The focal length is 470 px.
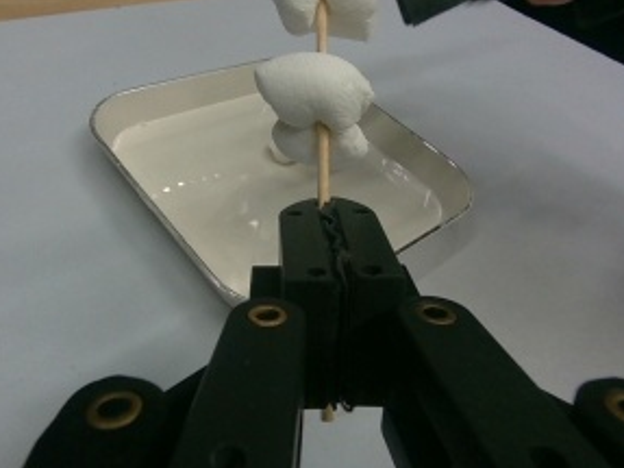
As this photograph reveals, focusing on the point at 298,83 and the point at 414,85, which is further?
the point at 414,85

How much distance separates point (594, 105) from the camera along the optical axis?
396 millimetres

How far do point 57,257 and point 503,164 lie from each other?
256 millimetres

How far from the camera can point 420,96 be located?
33.7 centimetres

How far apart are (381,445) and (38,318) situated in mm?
126

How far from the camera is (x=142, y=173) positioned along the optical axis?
8.53 inches

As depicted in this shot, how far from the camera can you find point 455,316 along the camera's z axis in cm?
7.2

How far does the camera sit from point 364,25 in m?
0.15

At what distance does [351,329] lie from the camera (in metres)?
0.08

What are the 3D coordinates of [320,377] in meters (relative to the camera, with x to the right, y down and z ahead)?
(0.001, 0.024, 0.079)

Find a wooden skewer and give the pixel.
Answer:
(320, 164)

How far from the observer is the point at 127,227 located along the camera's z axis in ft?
0.64

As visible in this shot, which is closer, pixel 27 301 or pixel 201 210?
pixel 27 301

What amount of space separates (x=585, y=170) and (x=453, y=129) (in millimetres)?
90

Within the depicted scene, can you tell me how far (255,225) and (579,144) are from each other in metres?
0.26

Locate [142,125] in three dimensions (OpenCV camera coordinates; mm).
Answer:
(-89, -57, 239)

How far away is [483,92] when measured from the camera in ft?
1.20

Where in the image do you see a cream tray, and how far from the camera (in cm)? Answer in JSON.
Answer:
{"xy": [144, 136], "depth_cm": 23.5}

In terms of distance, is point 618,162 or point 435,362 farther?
point 618,162
